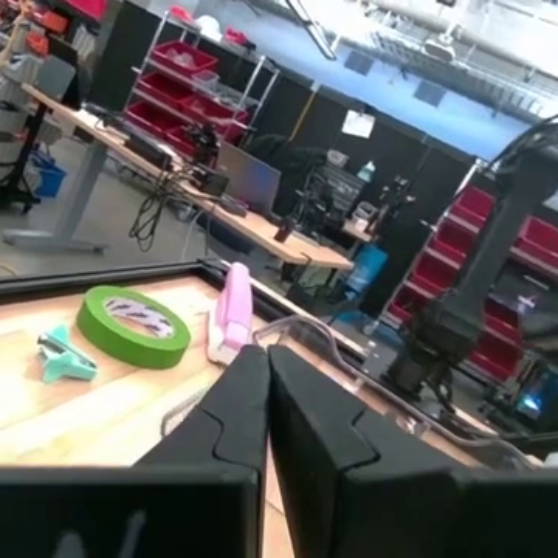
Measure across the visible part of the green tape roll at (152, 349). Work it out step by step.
Real span ~ 11.4 cm
Edge pixels: (82, 303), (183, 353)
Apparent span = sqrt((183 - 82)**2 + (353 - 303)**2) = 113 px
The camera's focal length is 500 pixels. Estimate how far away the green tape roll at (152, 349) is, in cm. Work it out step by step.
Depth = focal length * real span / apparent span = 500 * 11.4 / 113 = 50.4 cm
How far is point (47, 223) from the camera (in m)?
3.236
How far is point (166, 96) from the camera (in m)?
5.295
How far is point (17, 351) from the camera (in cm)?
42.4
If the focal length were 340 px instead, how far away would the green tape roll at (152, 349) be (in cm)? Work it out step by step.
Depth = focal length * real span / apparent span = 340 * 11.4 / 113 = 34.3 cm
